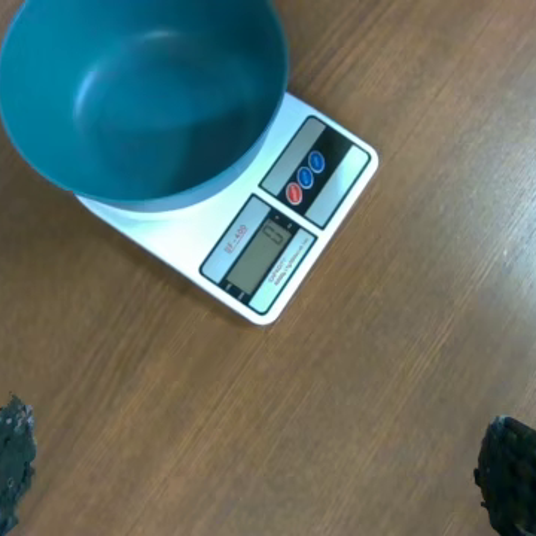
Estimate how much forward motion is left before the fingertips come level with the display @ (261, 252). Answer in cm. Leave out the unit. 23.6
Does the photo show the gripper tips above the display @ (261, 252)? no
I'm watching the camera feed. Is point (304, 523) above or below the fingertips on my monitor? below
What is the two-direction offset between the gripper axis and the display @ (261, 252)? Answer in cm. 0.2 left, 6.5 down
